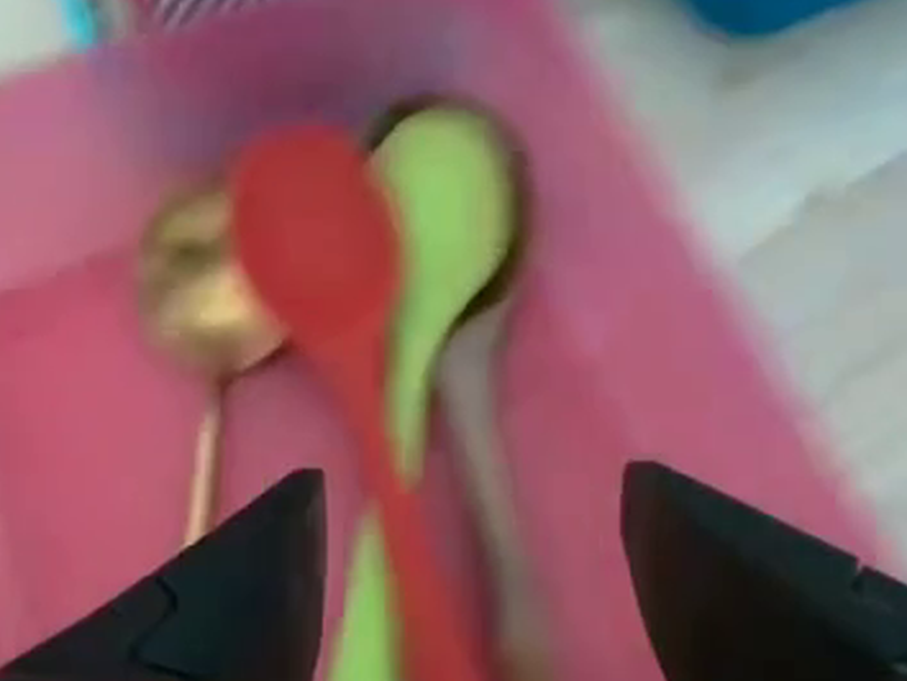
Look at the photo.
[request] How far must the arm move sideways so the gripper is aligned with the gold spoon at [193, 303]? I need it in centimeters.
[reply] left by 6.3
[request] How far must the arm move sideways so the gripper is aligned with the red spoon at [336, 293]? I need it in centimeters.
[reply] left by 2.4
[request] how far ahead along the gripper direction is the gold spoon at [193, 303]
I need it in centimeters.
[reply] 11.6
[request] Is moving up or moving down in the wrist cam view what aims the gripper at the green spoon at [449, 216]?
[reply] up
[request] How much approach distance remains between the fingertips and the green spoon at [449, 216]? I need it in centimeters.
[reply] 11.4
